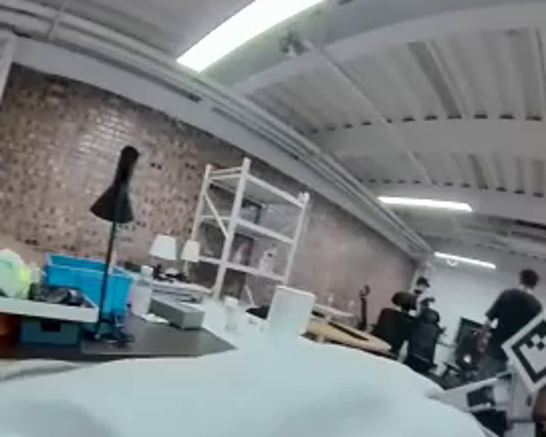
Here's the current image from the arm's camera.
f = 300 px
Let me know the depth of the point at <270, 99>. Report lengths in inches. around 145.3in
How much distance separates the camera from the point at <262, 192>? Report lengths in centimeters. around 338.6cm
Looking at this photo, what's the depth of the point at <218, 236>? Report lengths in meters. around 3.496m
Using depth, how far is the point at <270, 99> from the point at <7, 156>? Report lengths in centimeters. around 278.1cm
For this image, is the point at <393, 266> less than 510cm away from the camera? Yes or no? no
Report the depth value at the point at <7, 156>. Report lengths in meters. around 2.011m
